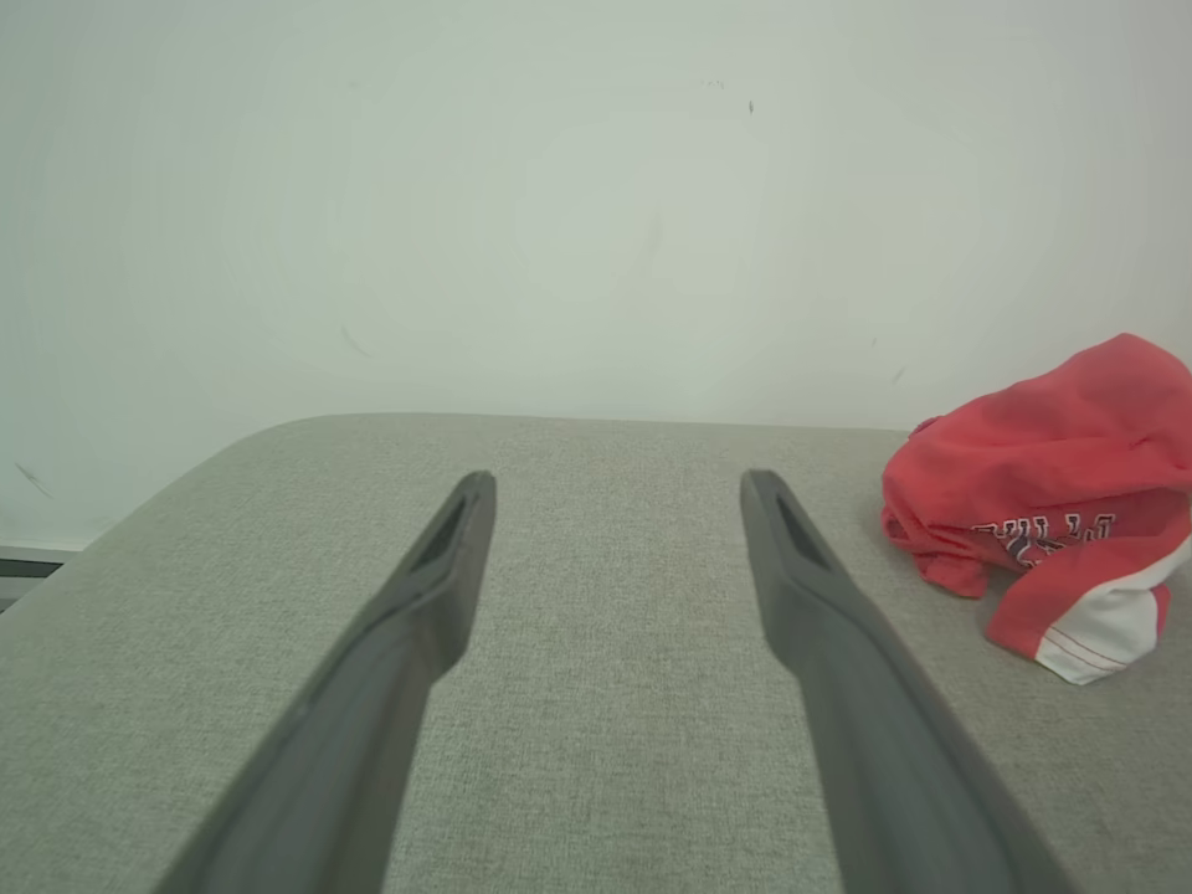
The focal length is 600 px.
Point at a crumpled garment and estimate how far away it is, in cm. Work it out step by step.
Pixel: (1069, 422)
Edge pixels: (993, 393), (1166, 609)
Apparent size = √((1166 - 993)² + (609 - 393)²) = 277 px
True size ≈ 11.7 cm
Depth = focal length × true size / apparent size = 600 × 11.7 / 277 = 25.3 cm
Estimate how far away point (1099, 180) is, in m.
0.544
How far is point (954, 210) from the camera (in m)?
0.562
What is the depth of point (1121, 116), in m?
0.521
